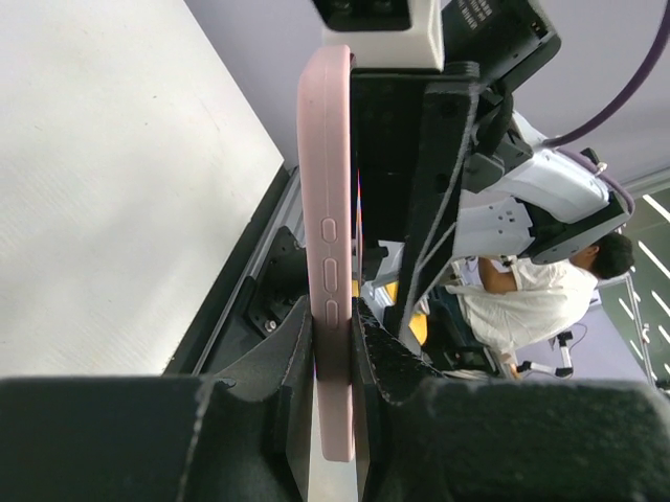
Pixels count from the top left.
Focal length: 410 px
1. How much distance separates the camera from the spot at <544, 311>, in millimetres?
1874 millimetres
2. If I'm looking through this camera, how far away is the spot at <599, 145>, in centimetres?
67.1 centimetres
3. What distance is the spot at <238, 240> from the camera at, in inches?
19.8 inches
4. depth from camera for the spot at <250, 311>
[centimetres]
45.9 centimetres
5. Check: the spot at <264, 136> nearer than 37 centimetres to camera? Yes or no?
no
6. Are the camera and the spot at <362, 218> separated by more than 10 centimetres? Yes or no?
yes
